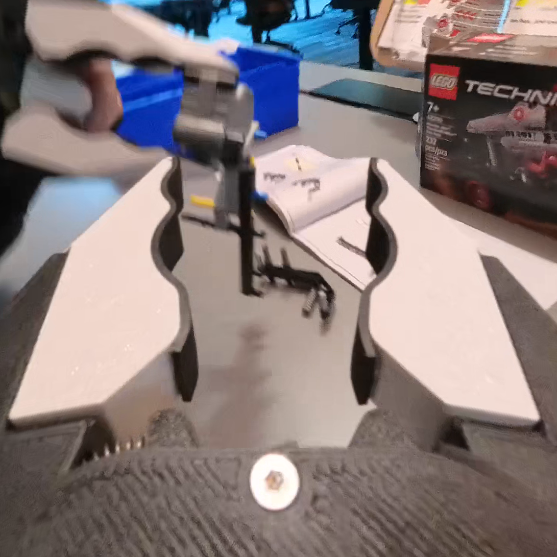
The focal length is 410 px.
depth reading for the spot at pixel (392,305)	0.081 m
real distance the spot at pixel (328,272) to the spot at pixel (392,305)	0.275 m
deeper of the spot at pixel (291,389) and the spot at pixel (16,114)	the spot at pixel (291,389)
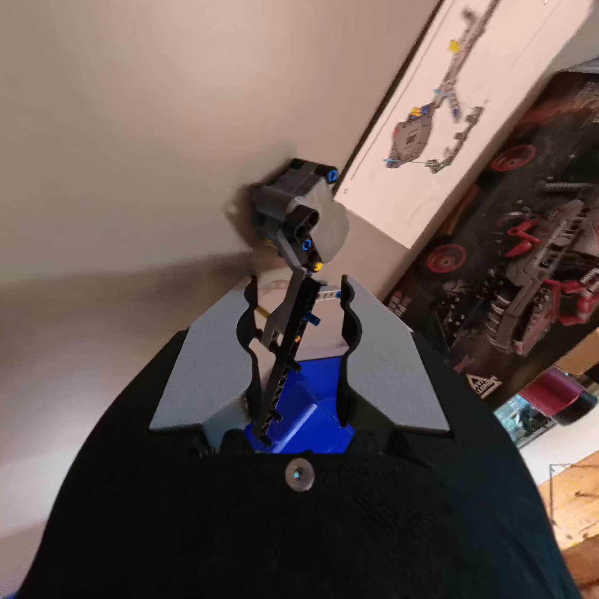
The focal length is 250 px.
depth reading for the box at (518,243)	0.212 m
real distance the booklet at (454,113) to the lego assembly at (291,340)	0.180 m
deeper of the lego assembly at (291,340) and the booklet at (454,113)	the booklet
